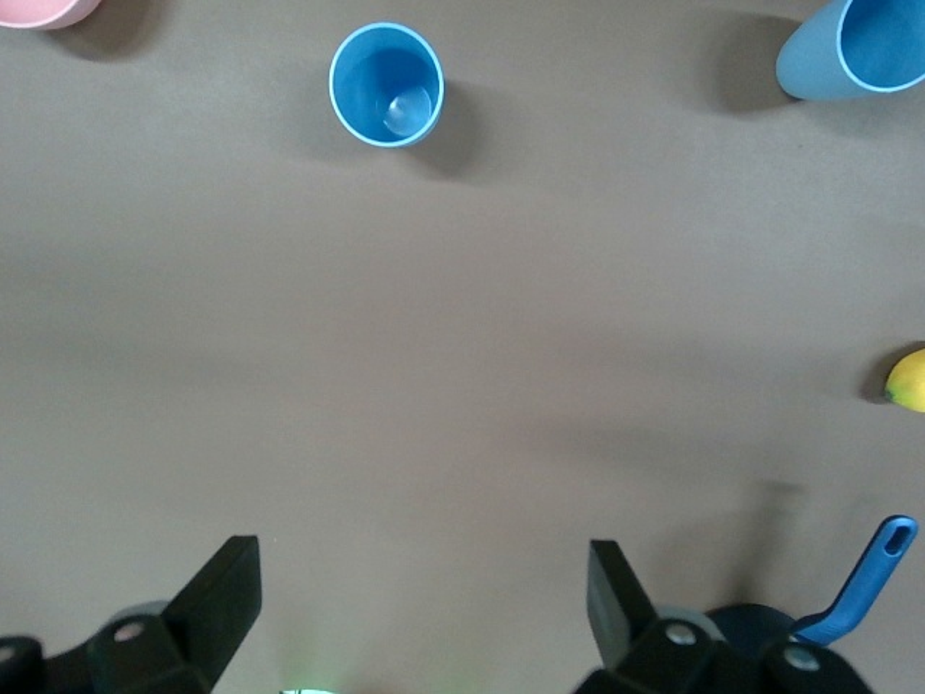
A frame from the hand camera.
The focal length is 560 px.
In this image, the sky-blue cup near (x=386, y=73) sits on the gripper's left.
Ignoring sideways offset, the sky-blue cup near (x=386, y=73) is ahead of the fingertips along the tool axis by 316 mm.
